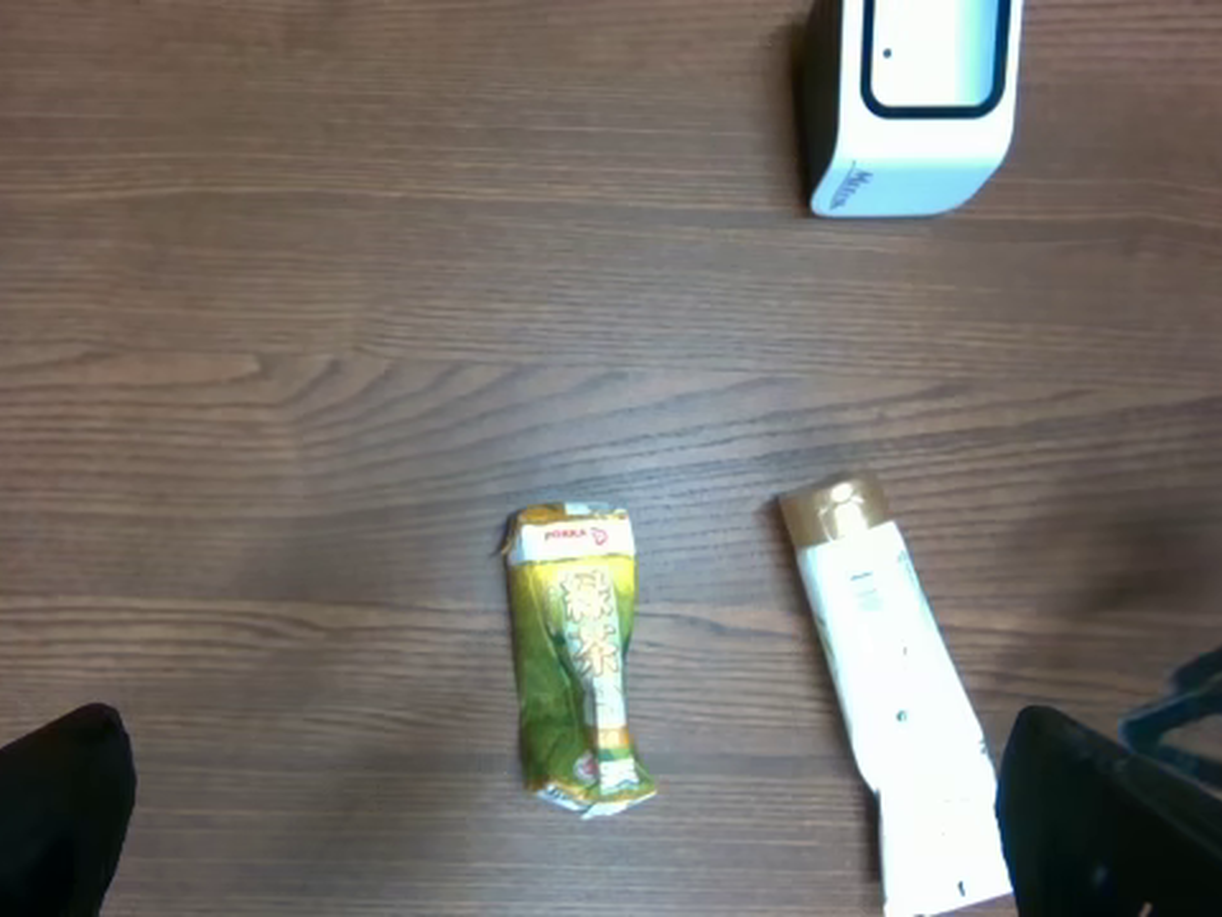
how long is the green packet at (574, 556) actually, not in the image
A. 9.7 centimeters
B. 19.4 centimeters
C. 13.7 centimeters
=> C.
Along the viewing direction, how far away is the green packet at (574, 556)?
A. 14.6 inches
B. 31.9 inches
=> A.
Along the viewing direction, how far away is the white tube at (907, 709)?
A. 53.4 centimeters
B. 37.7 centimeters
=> B.
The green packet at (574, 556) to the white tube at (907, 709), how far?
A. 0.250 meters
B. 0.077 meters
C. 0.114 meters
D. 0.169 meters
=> D.
